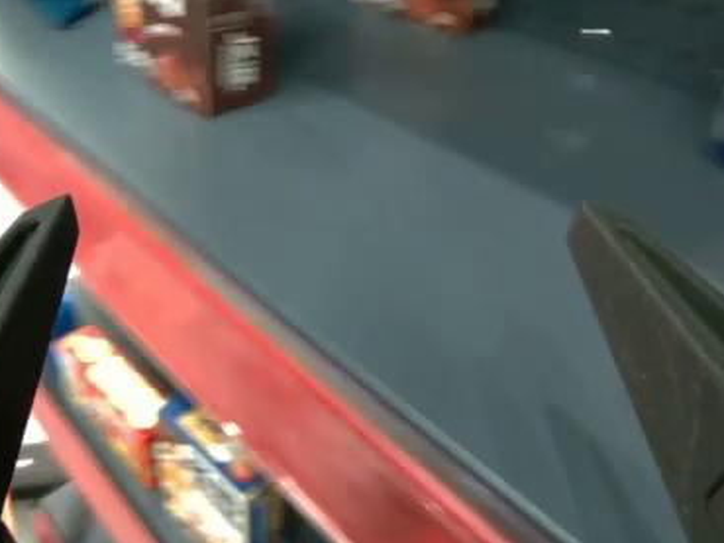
Range to the surface at (309, 467)? Use cm. Answer: around 22.7 centimeters
Range to the surface at (267, 455)? Use cm. Answer: around 24.1 centimeters
Range to the surface at (416, 212)? Use cm. Answer: around 29.1 centimeters
Range to the shelf board at (442, 240)? Use cm. Answer: around 28.0 centimeters
Range to the surface at (699, 198)? Use cm. Answer: around 32.2 centimeters
Range to the surface at (568, 91)? Use cm. Answer: around 39.4 centimeters
Which one is deeper in the image, the surface at (550, 489) or the surface at (89, 179)? Answer: the surface at (89, 179)
Any idea how far the surface at (699, 198) is from the shelf board at (442, 240)? Use cm. Answer: around 13.2 centimeters
